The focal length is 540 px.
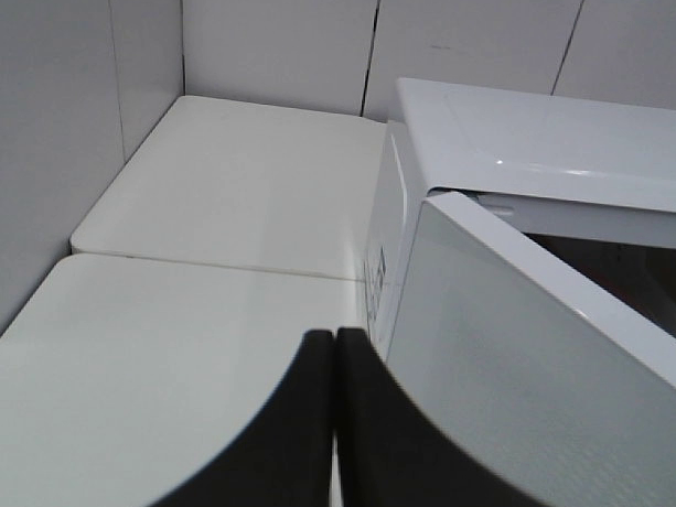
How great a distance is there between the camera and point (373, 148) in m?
0.978

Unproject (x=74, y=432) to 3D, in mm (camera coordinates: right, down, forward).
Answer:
(-208, 141, 439)

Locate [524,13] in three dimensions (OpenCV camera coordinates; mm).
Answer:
(332, -428, 961)

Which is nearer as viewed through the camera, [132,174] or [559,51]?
[132,174]

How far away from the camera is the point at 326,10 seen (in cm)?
97.2

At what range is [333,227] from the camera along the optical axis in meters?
0.759

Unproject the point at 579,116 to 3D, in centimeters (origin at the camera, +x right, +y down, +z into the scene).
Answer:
(22.9, -13.0, 51.6)

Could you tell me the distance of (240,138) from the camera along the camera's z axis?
946mm

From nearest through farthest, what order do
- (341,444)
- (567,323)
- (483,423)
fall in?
(341,444) → (567,323) → (483,423)

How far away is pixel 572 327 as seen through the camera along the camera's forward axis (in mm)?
267

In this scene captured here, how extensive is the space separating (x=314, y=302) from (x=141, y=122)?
17.87 inches

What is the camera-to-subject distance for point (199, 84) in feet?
3.505

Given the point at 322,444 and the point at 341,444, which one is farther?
the point at 341,444

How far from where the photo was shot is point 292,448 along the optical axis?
0.075 metres

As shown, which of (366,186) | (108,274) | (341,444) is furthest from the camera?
(366,186)

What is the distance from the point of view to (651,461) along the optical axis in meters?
0.241

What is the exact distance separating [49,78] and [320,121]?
56.2cm

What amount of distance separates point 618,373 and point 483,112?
12.01 inches

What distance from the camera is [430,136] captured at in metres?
0.436

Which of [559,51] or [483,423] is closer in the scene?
[483,423]

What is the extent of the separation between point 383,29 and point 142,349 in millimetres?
736

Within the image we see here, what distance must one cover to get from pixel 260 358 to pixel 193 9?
0.738 m

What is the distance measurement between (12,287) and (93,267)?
0.304 feet
